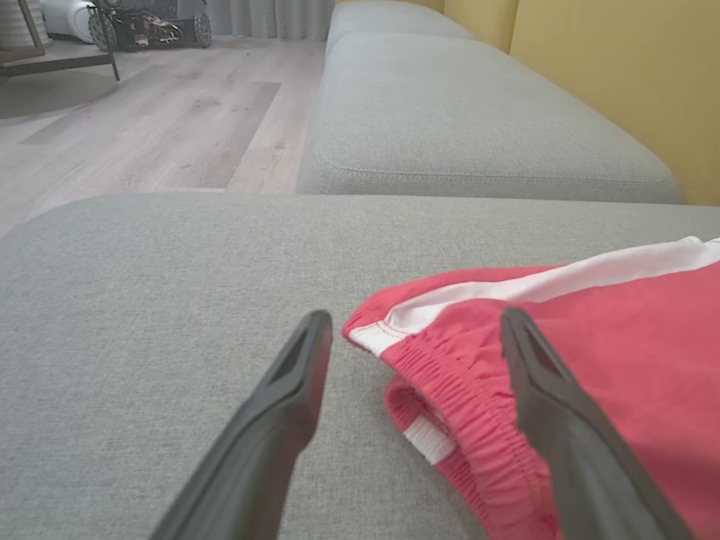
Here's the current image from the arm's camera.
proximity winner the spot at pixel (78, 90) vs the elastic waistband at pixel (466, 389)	The elastic waistband at pixel (466, 389)
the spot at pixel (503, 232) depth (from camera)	339 mm
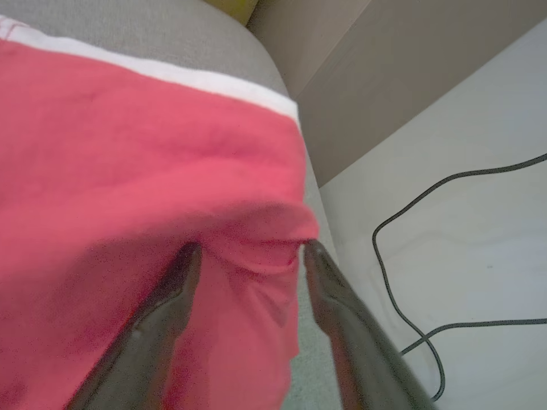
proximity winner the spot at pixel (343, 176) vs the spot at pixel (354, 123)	The spot at pixel (354, 123)
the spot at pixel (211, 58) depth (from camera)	282 mm
